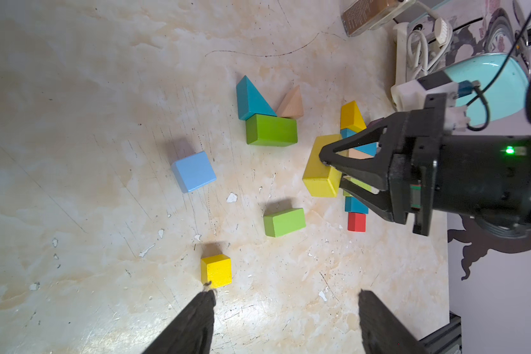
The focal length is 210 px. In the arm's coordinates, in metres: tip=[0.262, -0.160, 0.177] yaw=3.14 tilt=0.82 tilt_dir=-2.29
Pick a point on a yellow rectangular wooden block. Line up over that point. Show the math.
Yellow rectangular wooden block: at (215, 265)
Spot straight below the gripper: (193, 250)
Offset right in the picture ≈ 0.016 m
Offset up in the picture ≈ -0.012 m
Picture right, in the arm's axes = (cos(yaw), sin(yaw)) = (cos(3.14), sin(3.14)) = (-1.000, 0.002)
Picture up, in the arm's axes = (-sin(yaw), cos(yaw)) = (-0.002, -1.000)
Move = offset right × picture right + offset up × picture up = 0.016 × (-1.000, 0.002) + (-0.012) × (-0.002, -1.000) = (-0.016, 0.012) m
New position = tip + move = (0.262, -0.160) + (-0.016, 0.012) = (0.246, -0.148) m
Distance to move = √((-0.016)² + 0.012²) = 0.02000 m
Lined up before the move (within 0.02 m)? 0.02000 ≥ 0.02, so no
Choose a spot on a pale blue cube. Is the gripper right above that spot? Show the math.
Pale blue cube: at (192, 169)
Spot straight below the gripper: (193, 250)
Offset right in the picture ≈ -0.011 m
Offset up in the picture ≈ 0.077 m
Picture right, in the arm's axes = (cos(yaw), sin(yaw)) = (cos(3.14), sin(3.14)) = (-1.000, 0.002)
Picture up, in the arm's axes = (-sin(yaw), cos(yaw)) = (-0.002, -1.000)
Move = offset right × picture right + offset up × picture up = -0.011 × (-1.000, 0.002) + 0.077 × (-0.002, -1.000) = (0.011, -0.077) m
New position = tip + move = (0.262, -0.160) + (0.011, -0.077) = (0.273, -0.237) m
Distance to move = √(0.011² + (-0.077)²) = 0.078 m
Lined up (within 0.02 m)? 0.078 ≥ 0.02, so no
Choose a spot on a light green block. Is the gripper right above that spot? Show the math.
Light green block: at (283, 222)
Spot straight below the gripper: (193, 250)
Offset right in the picture ≈ 0.101 m
Offset up in the picture ≈ 0.025 m
Picture right, in the arm's axes = (cos(yaw), sin(yaw)) = (cos(3.14), sin(3.14)) = (-1.000, 0.002)
Picture up, in the arm's axes = (-sin(yaw), cos(yaw)) = (-0.002, -1.000)
Move = offset right × picture right + offset up × picture up = 0.101 × (-1.000, 0.002) + 0.025 × (-0.002, -1.000) = (-0.101, -0.025) m
New position = tip + move = (0.262, -0.160) + (-0.101, -0.025) = (0.161, -0.185) m
Distance to move = √((-0.101)² + (-0.025)²) = 0.104 m
Lined up (within 0.02 m)? 0.104 ≥ 0.02, so no
